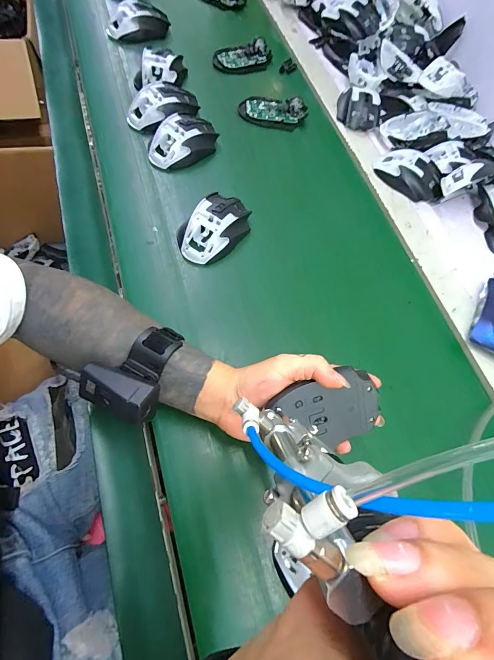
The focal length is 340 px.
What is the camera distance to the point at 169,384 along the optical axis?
31.6 centimetres

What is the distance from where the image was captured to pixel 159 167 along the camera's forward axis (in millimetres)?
512

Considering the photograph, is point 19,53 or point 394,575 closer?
point 394,575

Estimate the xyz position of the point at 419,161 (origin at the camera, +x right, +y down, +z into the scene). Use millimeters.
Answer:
(273, -267, 543)

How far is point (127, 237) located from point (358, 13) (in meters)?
0.649

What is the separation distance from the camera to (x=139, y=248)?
0.448 meters

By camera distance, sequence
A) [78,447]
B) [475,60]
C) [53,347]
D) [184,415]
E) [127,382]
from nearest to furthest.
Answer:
[127,382], [53,347], [184,415], [78,447], [475,60]

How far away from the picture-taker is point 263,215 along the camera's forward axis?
2.341ft

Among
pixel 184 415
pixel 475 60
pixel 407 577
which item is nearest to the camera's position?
pixel 407 577

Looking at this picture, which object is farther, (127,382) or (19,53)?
(19,53)

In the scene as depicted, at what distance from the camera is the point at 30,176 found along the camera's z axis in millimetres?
681

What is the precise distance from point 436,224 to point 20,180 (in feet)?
2.558

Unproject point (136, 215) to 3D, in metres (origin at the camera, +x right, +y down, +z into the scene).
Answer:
(-0.152, -0.157, 0.469)

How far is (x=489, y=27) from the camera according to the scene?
2.049 ft

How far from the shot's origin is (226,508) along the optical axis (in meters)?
0.337

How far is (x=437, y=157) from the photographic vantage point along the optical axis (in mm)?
567

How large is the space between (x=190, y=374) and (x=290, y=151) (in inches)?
19.54

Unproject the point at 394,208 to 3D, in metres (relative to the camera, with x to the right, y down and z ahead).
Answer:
(0.233, -0.191, 0.540)

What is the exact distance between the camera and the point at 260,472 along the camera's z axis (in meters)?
0.355

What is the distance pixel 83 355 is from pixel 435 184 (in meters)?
0.570

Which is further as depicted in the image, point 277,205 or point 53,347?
point 277,205

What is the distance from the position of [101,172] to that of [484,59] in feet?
2.399

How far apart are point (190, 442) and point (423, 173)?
0.528 m
